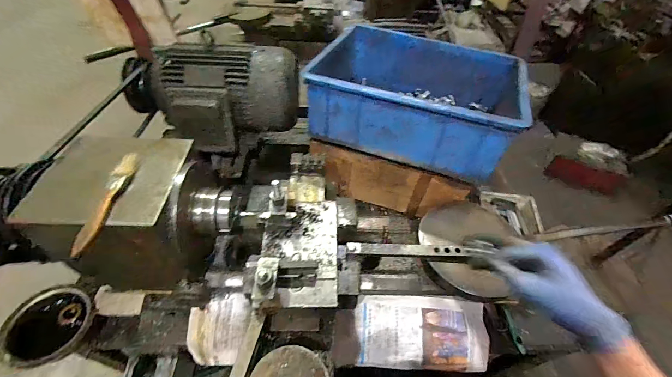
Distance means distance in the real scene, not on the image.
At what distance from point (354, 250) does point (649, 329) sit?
1825 mm

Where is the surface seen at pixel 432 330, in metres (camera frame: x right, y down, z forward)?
(0.175, 0.259, 0.552)

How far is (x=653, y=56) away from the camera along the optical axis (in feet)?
5.495

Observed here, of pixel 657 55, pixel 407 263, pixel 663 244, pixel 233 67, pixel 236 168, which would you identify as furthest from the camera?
pixel 657 55

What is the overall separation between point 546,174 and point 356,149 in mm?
2175

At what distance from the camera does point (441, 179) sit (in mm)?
632

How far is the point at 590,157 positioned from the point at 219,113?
218.6 cm

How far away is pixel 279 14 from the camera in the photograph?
47.53 inches

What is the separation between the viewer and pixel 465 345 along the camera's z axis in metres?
0.553

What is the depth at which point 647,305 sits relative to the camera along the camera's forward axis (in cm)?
140.1

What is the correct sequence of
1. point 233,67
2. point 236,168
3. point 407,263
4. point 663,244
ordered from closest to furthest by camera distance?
point 407,263 < point 233,67 < point 236,168 < point 663,244

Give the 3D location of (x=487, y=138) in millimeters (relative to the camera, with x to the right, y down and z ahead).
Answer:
(257, -86, 516)

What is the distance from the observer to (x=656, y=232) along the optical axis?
1.351 metres

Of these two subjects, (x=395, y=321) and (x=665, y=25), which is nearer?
(x=395, y=321)

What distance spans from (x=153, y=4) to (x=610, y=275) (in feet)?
6.914

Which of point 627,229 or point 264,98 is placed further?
point 627,229

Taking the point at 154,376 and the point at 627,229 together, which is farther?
the point at 627,229

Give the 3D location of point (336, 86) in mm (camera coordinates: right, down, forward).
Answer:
(0, -186, 555)

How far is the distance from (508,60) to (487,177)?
283 millimetres

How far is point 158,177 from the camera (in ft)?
1.387

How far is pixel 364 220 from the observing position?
588mm

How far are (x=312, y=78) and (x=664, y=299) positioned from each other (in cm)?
185.1

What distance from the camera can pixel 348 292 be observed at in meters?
0.481
